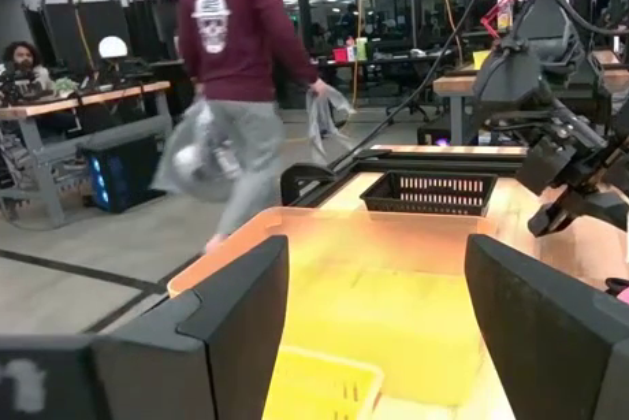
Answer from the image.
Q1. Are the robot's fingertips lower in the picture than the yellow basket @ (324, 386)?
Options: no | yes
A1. no

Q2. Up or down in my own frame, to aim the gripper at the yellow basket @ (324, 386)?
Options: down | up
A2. down

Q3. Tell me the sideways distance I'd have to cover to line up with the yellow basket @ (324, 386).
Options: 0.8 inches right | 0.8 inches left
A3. 0.8 inches left

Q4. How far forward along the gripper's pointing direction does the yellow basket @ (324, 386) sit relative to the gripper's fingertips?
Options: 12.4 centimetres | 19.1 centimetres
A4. 12.4 centimetres

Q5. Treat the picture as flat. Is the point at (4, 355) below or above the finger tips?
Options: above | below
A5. below

